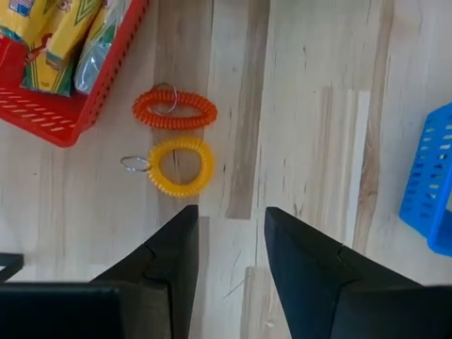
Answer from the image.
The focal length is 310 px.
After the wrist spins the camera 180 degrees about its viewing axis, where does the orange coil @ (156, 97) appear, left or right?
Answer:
right
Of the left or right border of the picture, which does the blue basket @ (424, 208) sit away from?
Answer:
left
